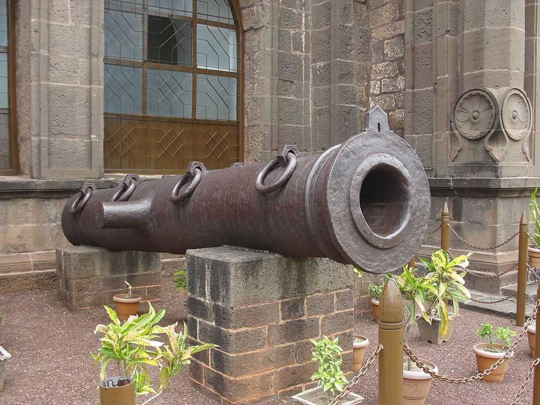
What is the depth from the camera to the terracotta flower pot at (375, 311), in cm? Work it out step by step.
Edges: (374, 298), (374, 320)
Actual span parallel to the image plane: about 20.3 cm
Span in pixels = 320 - 298 = 22 px
Focal length: about 570 px
Depth = focal length * actual span / span in pixels = 570 * 20.3 / 22 = 526.0 cm
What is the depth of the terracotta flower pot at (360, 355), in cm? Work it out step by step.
Edges: (359, 335), (357, 371)
Actual span parallel to the image plane: about 24.7 cm
Span in pixels = sqrt((359 - 357)^2 + (371 - 335)^2) = 36 px
Depth = focal length * actual span / span in pixels = 570 * 24.7 / 36 = 391.1 cm
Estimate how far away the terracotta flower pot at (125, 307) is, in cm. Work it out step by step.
Edges: (112, 299), (141, 299)
Actual span parallel to the image plane: about 25.8 cm
Span in pixels = 141 - 112 = 29 px
Depth = focal length * actual span / span in pixels = 570 * 25.8 / 29 = 507.1 cm
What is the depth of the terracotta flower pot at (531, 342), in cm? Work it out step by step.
Edges: (532, 322), (532, 357)
Actual span parallel to the image plane: about 26.7 cm
Span in pixels = 357 - 322 = 35 px
Depth = focal length * actual span / span in pixels = 570 * 26.7 / 35 = 434.8 cm
